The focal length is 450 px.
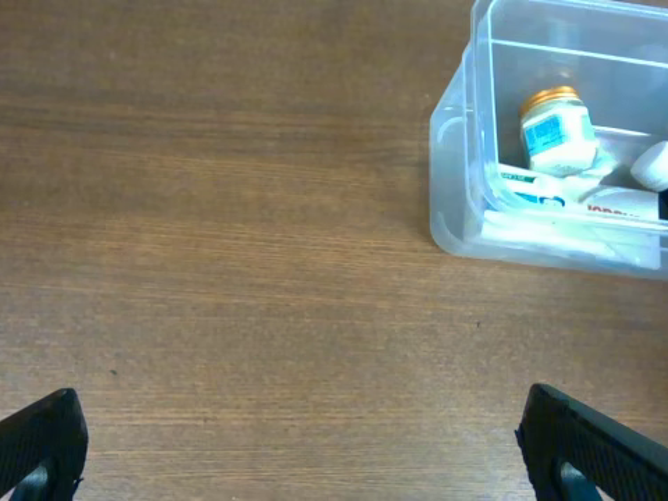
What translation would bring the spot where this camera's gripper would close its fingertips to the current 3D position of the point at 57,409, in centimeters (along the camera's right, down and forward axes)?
(-4.6, -0.4, -1.3)

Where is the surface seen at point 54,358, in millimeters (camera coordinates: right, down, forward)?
(-157, 61, 244)

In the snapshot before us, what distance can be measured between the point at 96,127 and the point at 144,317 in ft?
0.434

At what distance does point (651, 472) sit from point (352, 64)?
321 mm

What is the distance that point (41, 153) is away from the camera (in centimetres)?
27.7

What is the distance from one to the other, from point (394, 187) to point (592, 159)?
12.8 centimetres

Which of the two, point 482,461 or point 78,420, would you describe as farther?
point 482,461

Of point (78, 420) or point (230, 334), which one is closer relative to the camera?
point (78, 420)

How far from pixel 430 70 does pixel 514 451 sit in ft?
0.879

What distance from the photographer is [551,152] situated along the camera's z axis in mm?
300

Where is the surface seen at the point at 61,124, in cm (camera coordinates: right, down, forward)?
(-17.9, -8.3, 28.5)

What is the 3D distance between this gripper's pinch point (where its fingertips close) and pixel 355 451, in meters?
0.183

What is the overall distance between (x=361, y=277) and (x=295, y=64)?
0.537 ft

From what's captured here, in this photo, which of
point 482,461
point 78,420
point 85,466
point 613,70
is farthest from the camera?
point 613,70

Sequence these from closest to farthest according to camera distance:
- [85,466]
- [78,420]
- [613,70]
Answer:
1. [78,420]
2. [85,466]
3. [613,70]

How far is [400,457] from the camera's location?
26.1cm

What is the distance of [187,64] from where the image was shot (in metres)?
0.313

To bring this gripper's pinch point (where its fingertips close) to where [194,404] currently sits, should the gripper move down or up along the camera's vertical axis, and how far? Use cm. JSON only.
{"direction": "down", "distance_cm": 5.3}

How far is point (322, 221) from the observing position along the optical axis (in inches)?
11.61

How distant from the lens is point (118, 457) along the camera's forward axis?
23.6cm

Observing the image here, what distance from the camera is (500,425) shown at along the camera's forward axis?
0.276 m

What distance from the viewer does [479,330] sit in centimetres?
29.2

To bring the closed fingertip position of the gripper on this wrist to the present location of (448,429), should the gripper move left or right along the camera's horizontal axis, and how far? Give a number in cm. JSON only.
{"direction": "right", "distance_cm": 7.4}

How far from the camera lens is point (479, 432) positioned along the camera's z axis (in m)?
0.273

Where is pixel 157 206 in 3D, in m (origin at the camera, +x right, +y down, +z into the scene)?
(-0.111, -0.028, 0.279)

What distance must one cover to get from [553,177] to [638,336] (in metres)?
0.120

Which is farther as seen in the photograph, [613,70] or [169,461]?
[613,70]
